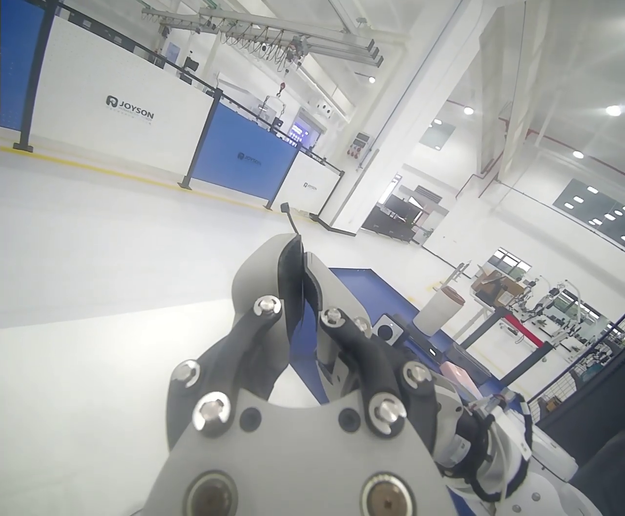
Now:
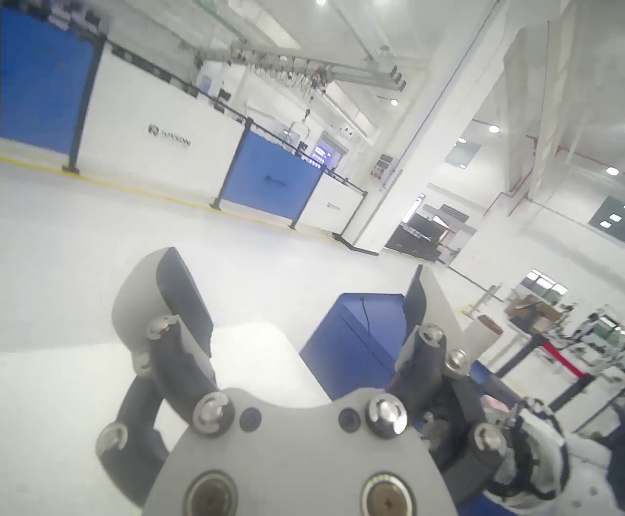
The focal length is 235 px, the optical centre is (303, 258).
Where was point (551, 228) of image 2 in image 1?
[518, 209]
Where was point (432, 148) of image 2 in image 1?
[408, 128]
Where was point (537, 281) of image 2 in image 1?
[503, 259]
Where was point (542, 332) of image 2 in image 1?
[505, 305]
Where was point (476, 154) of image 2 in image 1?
[451, 135]
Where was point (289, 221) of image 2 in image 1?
[264, 201]
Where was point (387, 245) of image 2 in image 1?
[364, 226]
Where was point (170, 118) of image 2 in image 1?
[130, 87]
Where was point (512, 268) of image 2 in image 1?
[481, 247]
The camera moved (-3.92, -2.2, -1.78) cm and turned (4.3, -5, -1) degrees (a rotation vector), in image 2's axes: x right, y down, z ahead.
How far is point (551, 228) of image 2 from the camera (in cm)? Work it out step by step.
Same point in image 1: (518, 209)
Lens distortion: too large to triangulate
Depth by eye ≈ 610.4 cm
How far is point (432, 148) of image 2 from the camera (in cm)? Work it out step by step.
Same point in image 1: (408, 128)
Lens distortion: small
Without the rotation = (408, 128) rotated by (-4.3, 5, 1) degrees = (431, 147)
Shift in x = 431 − 432 = -1 px, too small to triangulate
Depth by eye ≈ 423.8 cm
